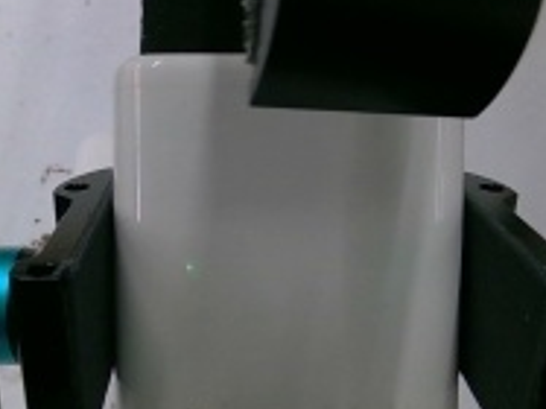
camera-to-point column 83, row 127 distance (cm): 28.9
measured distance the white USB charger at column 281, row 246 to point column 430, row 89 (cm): 2.6
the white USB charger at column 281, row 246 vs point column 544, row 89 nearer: white USB charger at column 281, row 246
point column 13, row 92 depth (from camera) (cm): 29.9
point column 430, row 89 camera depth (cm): 7.7
